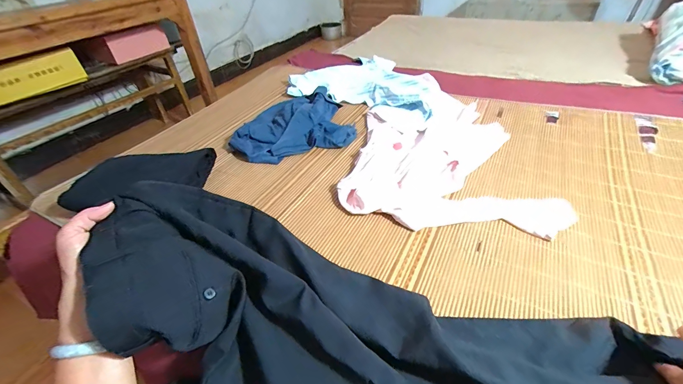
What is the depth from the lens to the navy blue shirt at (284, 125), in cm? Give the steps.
Edge pixels: (232, 150), (341, 105)
True span across the view ≈ 34.4 cm
Span in the image = √((341 − 232)² + (150 − 105)²) = 118 px
Focal length ≈ 310 px
Distance = focal length × true span ÷ span in the image = 310 × 34.4 ÷ 118 = 90.4 cm
